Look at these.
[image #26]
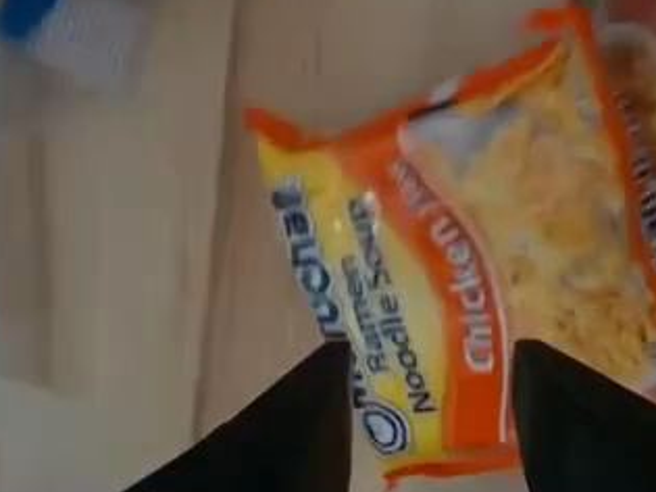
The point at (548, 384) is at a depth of 8.4 centimeters.
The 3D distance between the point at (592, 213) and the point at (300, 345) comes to 12.7 centimeters.
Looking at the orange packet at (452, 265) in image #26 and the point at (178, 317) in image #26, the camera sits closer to the orange packet at (452, 265) in image #26.
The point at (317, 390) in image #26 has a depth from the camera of 8.3 centimeters.
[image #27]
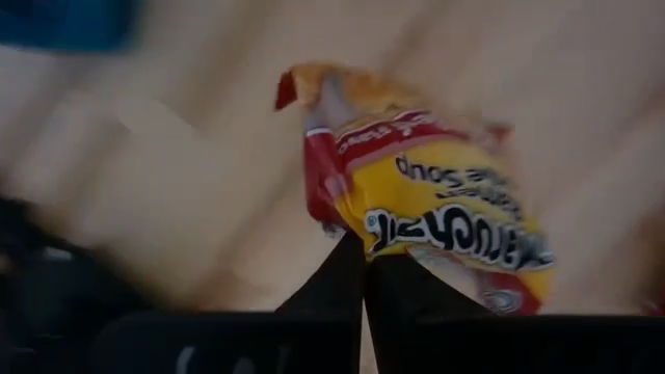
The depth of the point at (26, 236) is 21.3 centimeters.
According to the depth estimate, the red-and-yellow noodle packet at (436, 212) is 10.8 centimeters from the camera.
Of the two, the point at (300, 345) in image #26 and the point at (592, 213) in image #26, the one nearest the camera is the point at (592, 213) in image #26.
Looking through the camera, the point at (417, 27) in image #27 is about 19.3 centimeters away.
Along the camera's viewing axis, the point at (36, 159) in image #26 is 26.0 centimeters out.
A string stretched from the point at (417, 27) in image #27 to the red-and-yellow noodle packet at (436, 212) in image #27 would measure 13.3 centimeters.
